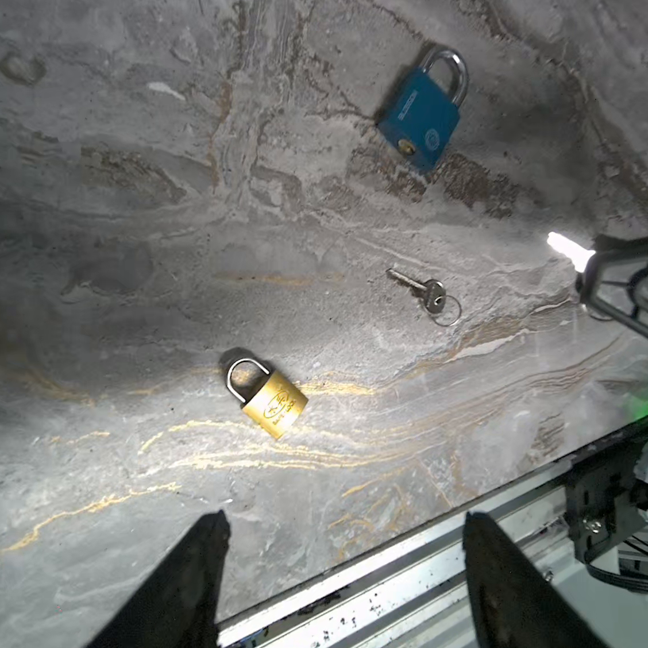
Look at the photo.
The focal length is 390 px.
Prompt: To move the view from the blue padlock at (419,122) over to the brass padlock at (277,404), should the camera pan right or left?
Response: left

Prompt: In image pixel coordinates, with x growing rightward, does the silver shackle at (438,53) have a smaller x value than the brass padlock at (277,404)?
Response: no

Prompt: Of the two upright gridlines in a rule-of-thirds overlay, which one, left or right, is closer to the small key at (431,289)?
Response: right

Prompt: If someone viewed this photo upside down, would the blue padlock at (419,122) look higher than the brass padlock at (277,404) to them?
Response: no

